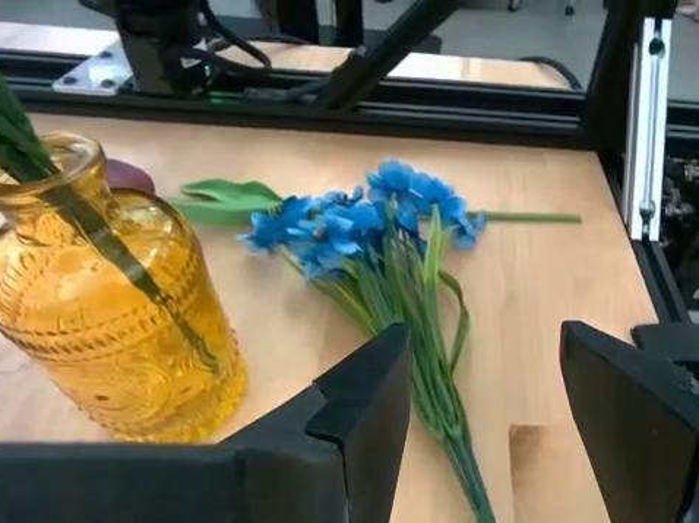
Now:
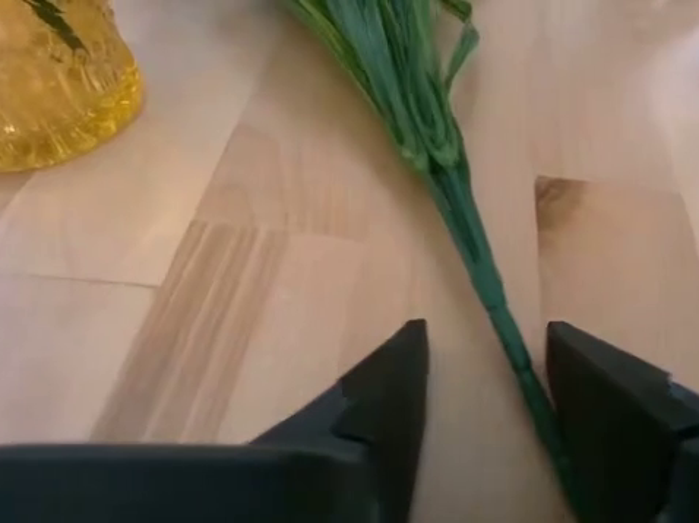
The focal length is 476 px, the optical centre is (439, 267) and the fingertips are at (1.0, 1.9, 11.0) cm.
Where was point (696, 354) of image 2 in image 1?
out of view
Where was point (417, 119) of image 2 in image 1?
[436, 405]
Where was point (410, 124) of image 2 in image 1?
[432, 408]
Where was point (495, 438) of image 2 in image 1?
out of view
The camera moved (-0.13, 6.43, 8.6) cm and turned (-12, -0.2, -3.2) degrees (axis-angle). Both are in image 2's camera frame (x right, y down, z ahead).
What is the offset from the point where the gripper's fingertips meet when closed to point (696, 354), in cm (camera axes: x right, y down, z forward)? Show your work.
Same point in image 1: out of view, so can't triangulate
Estimated depth ≈ 11.8 cm
Right of the camera = (x - centre x) · depth / focal length = (696 - 439) · 11.8 / 476 = 6.4 cm
Down from the camera = (y - centre y) · depth / focal length = (354 - 267) · 11.8 / 476 = 2.2 cm
From the fingertips = (right, down, depth) - fingertips = (6.4, 2.2, 11.8) - (1.0, 1.9, 11.0) = (5.4, 0.3, 0.8) cm
Between the fingers? no
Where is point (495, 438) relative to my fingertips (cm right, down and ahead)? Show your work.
Same point in image 1: out of view, so can't triangulate
Estimated depth ≈ 10.2 cm
Right of the camera = (x - centre x) · depth / focal length = (495 - 439) · 10.2 / 476 = 1.2 cm
Down from the camera = (y - centre y) · depth / focal length = (438 - 267) · 10.2 / 476 = 3.7 cm
From the fingertips = (right, down, depth) - fingertips = (1.2, 3.7, 10.2) - (1.0, 1.9, 11.0) = (0.2, 1.8, -0.8) cm
Between the fingers? maybe
